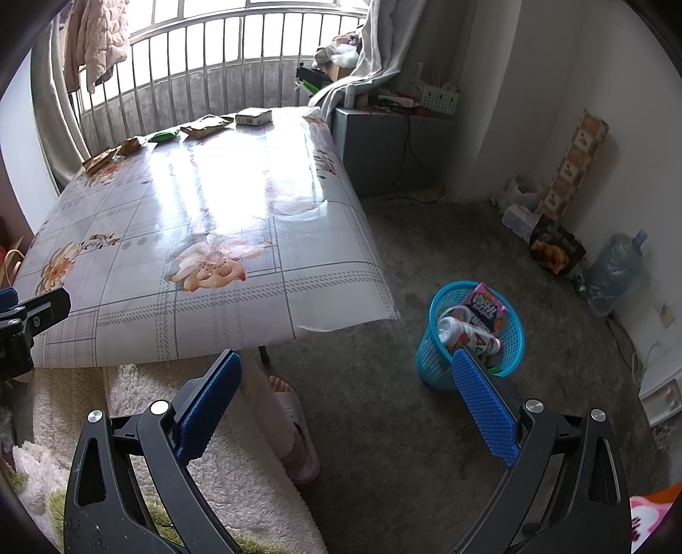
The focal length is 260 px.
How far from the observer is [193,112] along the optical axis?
149.3 centimetres

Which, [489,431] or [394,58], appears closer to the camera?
[489,431]

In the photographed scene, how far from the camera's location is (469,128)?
39.54 inches

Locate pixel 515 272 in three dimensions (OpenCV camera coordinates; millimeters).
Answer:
(721, -35, 959)

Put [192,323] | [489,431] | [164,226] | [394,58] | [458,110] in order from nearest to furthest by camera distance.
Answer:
[489,431], [192,323], [164,226], [394,58], [458,110]

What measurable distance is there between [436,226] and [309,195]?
0.897 meters

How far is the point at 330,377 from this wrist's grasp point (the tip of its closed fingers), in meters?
0.544

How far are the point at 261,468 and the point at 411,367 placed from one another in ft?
1.868

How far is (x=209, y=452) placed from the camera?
0.458 feet

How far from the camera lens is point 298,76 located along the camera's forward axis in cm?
129.7

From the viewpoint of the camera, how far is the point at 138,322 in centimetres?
17.2

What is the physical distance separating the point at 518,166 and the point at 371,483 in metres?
1.621

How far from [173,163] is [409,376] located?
72.6 centimetres

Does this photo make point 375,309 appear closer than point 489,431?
No

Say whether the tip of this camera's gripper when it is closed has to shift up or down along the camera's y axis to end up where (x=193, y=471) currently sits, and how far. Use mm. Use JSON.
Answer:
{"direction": "down", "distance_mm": 94}

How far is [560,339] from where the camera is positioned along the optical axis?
2.484 ft

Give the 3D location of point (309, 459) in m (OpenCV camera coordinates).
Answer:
(-0.082, 0.383, 0.464)

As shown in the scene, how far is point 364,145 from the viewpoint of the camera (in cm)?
92.6

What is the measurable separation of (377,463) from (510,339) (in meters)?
0.435

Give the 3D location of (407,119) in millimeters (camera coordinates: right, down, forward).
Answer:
(242, -648, 896)

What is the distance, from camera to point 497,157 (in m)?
1.089

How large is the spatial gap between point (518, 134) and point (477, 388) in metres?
1.474

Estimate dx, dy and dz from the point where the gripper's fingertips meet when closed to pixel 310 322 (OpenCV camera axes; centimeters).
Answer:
(-3.0, -0.4, 7.0)

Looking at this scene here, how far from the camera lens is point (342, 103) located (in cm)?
86.3

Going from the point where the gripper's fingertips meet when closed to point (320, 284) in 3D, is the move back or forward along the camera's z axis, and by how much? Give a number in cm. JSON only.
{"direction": "forward", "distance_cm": 9.0}

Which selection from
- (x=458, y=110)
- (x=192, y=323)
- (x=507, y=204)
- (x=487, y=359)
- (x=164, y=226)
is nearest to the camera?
(x=192, y=323)
